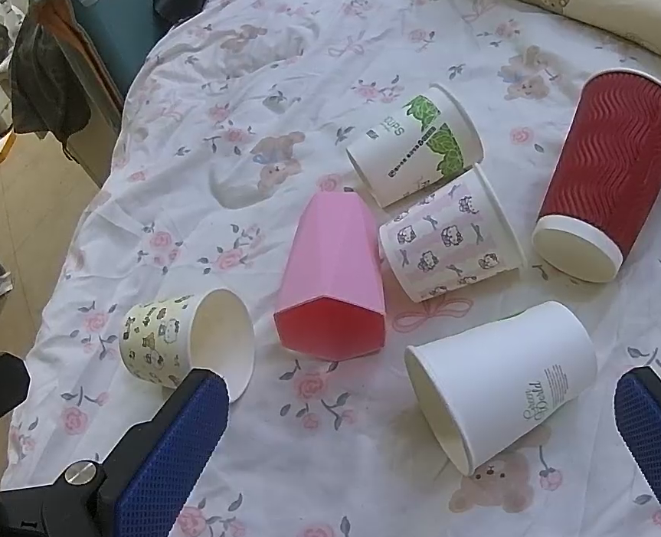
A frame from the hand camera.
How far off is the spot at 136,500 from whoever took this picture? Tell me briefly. Roughly 75 mm.
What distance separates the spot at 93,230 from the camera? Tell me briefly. Depth: 396 mm.
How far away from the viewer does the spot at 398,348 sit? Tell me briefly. 284 mm or so.
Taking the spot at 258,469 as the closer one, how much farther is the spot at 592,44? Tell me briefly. Roughly 110 mm.
